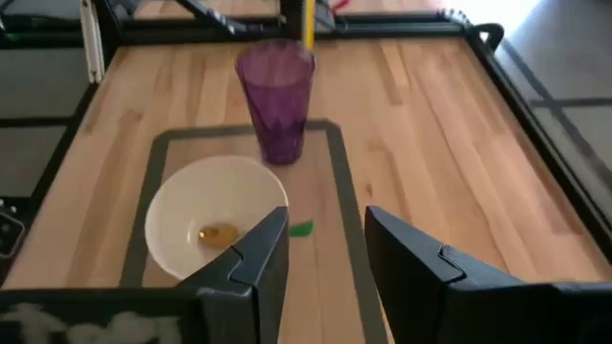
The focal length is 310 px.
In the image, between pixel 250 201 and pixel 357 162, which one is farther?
pixel 357 162

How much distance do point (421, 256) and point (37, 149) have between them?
23.33 inches

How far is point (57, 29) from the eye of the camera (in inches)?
24.66

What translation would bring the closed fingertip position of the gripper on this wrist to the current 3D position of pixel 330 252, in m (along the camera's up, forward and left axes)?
(-0.082, 0.272, -0.021)

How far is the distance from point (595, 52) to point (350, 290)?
269.6cm

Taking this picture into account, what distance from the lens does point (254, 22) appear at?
0.65 metres

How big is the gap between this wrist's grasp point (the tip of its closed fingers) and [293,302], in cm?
27.2

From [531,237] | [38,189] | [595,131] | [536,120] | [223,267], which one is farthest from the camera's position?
[595,131]

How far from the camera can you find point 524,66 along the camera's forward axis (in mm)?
1960

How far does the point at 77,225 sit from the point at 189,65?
0.34 meters

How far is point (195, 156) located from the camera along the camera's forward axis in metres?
0.46

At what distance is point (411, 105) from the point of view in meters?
0.53

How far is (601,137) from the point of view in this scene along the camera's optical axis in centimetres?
162.1

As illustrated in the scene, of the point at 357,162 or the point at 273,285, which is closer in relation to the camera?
the point at 273,285

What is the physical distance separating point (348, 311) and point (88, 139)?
456 mm

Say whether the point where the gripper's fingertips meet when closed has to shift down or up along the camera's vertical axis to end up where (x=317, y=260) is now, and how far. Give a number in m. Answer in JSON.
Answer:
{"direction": "down", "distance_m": 0.090}

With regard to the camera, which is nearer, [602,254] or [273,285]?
[273,285]

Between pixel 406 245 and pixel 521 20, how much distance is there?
2927 mm

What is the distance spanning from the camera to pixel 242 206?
38.5cm

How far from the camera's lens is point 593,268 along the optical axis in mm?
373

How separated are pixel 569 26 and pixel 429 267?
306.9 cm

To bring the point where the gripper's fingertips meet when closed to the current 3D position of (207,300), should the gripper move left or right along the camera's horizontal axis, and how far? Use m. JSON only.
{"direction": "left", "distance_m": 0.022}

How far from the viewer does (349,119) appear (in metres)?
0.51

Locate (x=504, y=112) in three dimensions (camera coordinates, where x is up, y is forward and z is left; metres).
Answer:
(0.099, 0.527, -0.342)

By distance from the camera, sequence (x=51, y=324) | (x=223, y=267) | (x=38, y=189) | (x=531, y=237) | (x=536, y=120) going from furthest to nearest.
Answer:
1. (x=536, y=120)
2. (x=38, y=189)
3. (x=531, y=237)
4. (x=223, y=267)
5. (x=51, y=324)

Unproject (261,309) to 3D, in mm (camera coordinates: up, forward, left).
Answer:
(-28, 63, 9)

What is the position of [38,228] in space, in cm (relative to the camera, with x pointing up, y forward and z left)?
(-7.5, 39.3, 33.9)
